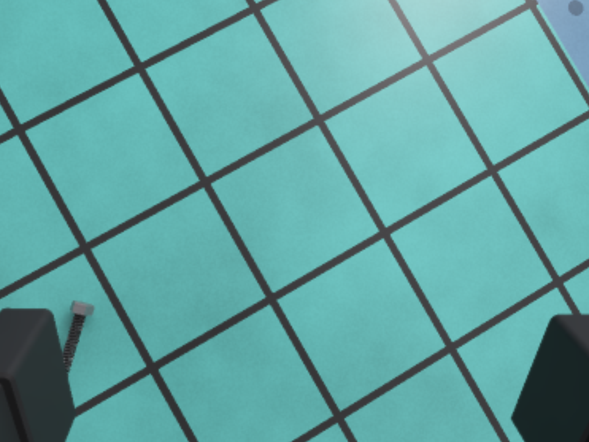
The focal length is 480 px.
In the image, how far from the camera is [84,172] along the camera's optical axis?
150 mm

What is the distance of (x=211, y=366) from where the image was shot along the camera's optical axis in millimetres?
149

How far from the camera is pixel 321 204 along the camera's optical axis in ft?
0.529

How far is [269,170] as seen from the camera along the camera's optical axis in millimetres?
160

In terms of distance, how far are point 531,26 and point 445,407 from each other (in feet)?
0.447

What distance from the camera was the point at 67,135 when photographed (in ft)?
0.495

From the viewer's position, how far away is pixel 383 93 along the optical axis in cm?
16.9

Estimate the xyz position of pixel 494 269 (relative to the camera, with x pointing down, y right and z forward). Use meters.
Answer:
(0.017, 0.067, 0.168)

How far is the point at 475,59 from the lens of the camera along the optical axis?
176mm

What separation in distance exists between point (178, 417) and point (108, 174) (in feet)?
0.267

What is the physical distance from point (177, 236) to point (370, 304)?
6.8 cm

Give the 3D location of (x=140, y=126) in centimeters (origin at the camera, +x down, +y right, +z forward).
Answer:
(-3.1, -5.1, 15.5)

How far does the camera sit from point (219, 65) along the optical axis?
0.162 meters
